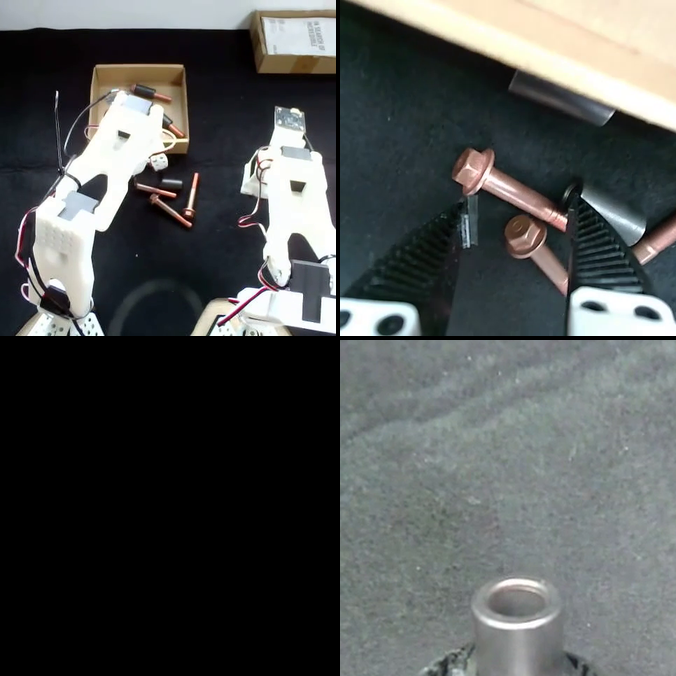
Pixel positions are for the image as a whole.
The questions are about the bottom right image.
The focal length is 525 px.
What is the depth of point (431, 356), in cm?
13.1
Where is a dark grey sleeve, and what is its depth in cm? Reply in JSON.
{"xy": [515, 641], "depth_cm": 10.4}
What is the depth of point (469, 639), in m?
0.155
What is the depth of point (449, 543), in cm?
14.6
